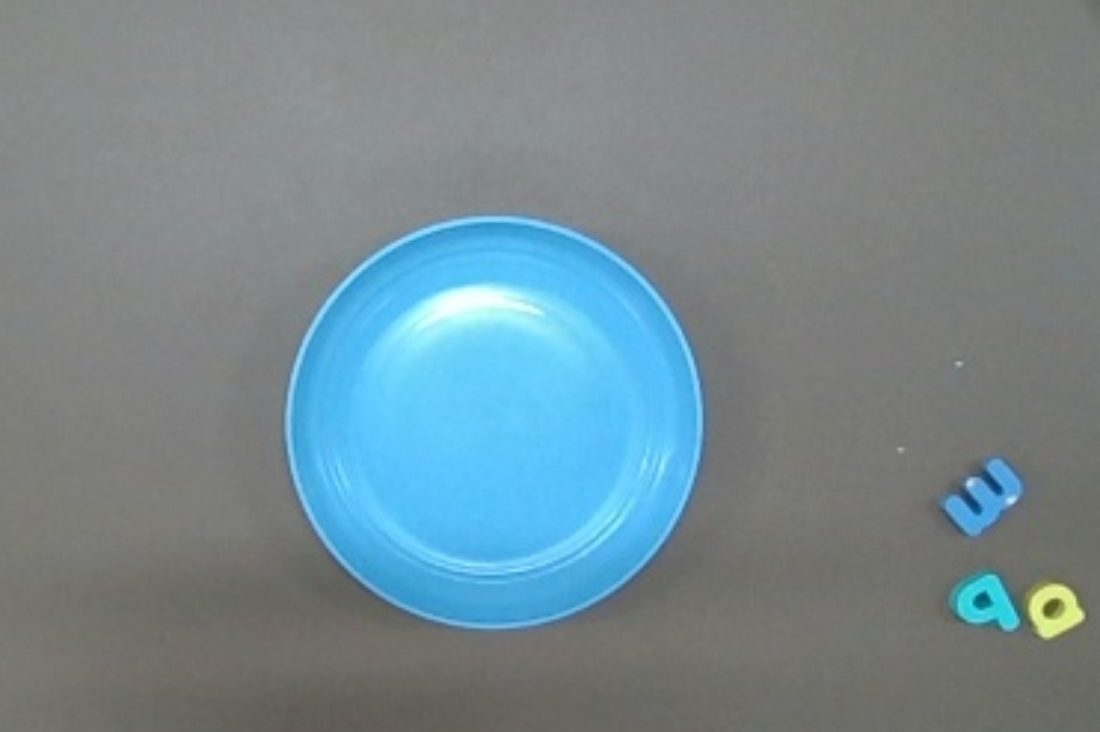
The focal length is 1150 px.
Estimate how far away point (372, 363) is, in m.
0.561
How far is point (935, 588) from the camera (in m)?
0.574
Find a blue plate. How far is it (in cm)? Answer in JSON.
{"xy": [490, 422], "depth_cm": 56.3}
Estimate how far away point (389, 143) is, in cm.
56.0
